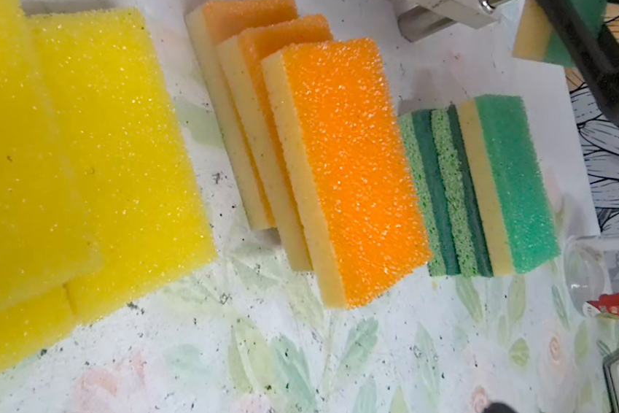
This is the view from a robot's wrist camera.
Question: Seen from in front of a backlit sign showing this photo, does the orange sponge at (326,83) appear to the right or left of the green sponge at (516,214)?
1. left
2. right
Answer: 1

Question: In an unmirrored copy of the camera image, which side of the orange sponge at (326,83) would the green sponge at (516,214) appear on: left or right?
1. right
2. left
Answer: 1

